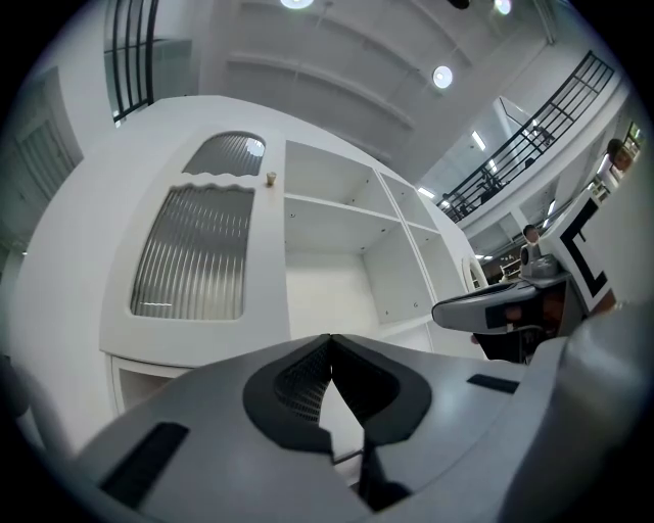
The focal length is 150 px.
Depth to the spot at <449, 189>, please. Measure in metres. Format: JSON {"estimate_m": 4.33}
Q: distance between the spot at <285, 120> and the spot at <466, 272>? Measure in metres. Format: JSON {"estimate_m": 2.22}
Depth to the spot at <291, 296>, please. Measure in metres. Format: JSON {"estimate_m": 0.47}
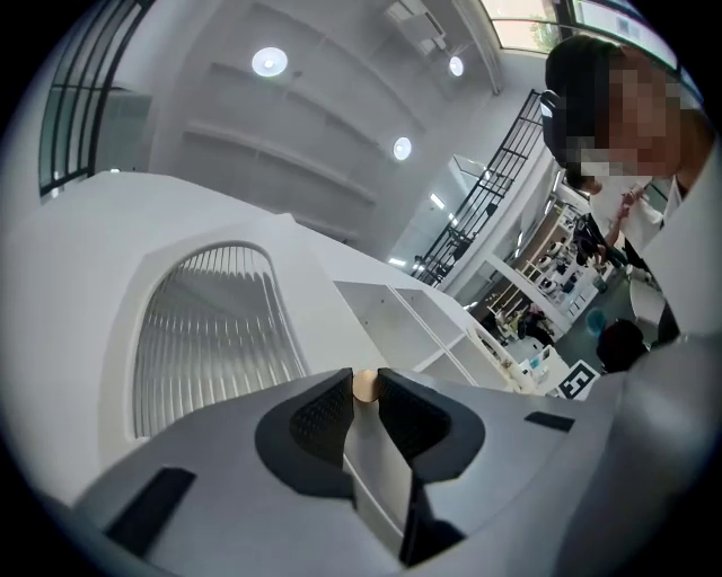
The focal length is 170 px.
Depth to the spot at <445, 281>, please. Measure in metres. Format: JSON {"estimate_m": 4.07}
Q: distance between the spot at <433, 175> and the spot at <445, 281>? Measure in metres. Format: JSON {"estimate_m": 3.29}
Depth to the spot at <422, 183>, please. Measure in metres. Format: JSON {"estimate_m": 4.49}
